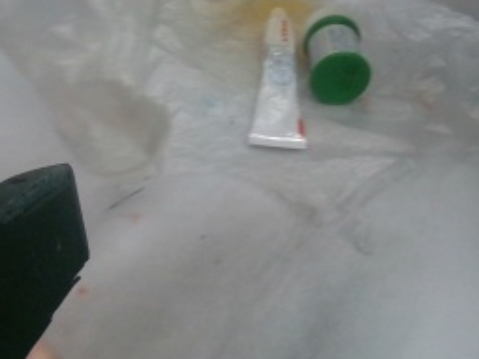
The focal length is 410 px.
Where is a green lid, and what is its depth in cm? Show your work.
Location: (342, 72)
Edge pixels: (310, 78), (369, 78)
Span in the image = 369 − 310 = 59 px
Physical span ≈ 3.7 cm
Depth = focal length × physical span / span in the image = 410 × 3.7 / 59 = 25.7 cm
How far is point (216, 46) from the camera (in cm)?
29.5
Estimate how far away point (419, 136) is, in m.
0.264
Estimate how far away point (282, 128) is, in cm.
24.8
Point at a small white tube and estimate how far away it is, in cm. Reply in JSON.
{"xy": [278, 128], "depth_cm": 24.8}
